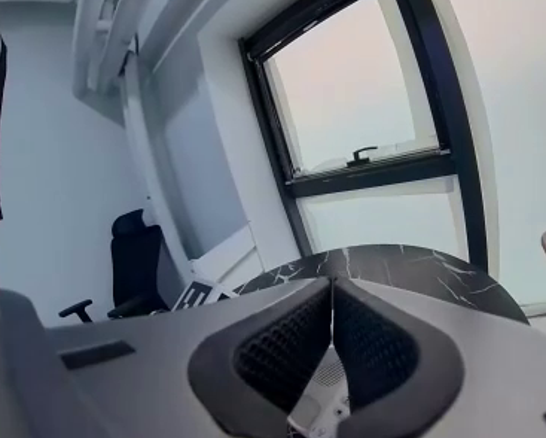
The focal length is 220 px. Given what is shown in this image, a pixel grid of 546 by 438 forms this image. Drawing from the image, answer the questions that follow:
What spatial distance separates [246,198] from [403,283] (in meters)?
0.828

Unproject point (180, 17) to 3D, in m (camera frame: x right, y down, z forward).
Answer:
(-0.590, -1.049, 0.951)

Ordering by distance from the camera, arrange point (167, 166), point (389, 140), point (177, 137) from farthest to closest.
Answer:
1. point (167, 166)
2. point (177, 137)
3. point (389, 140)

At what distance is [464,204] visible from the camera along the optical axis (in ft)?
2.047

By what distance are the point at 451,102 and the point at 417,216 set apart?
1.709 feet

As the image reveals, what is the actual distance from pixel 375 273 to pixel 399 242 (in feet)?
1.765

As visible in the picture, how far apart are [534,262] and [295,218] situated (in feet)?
4.032

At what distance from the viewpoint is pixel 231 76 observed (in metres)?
1.058

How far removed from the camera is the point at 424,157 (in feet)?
2.300

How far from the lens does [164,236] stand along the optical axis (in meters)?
1.510

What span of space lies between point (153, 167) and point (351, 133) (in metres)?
1.232

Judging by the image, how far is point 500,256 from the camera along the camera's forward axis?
2.164ft

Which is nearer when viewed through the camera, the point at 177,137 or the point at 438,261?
the point at 438,261

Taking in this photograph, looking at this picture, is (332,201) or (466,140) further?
(332,201)

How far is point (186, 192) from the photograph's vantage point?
1566 millimetres

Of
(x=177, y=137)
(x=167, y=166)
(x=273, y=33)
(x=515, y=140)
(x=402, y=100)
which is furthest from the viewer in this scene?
(x=167, y=166)

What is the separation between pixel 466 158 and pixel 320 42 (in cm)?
82.9

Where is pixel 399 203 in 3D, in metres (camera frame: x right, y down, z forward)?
(0.557, -0.055, 0.897)

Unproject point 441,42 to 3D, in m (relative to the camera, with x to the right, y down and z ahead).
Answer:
(0.520, -0.565, 0.446)

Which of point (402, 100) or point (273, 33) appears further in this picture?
point (273, 33)

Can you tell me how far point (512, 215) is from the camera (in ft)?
1.859

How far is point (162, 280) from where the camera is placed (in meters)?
1.540

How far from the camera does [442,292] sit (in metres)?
0.381
